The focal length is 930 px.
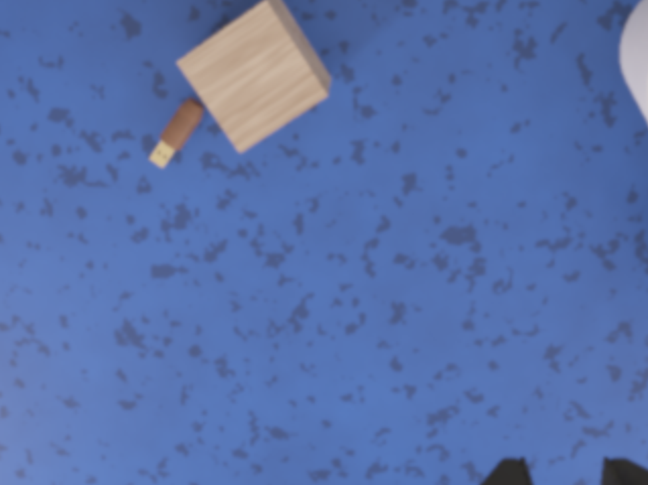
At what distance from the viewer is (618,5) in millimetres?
454

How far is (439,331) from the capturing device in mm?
513

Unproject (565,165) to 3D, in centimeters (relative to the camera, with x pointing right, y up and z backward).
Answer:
(12.4, 3.9, -48.0)

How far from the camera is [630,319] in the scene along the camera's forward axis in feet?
1.661

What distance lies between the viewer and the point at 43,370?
53.1 cm

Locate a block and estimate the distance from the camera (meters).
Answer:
[256, 74], 0.424 meters

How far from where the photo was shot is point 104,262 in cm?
50.8

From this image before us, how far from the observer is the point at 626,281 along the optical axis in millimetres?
499

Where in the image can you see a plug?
(177, 130)

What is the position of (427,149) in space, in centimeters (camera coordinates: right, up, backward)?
(5.3, 4.7, -48.1)

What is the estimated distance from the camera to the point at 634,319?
50.6 centimetres

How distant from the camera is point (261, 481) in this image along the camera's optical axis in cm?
54.9
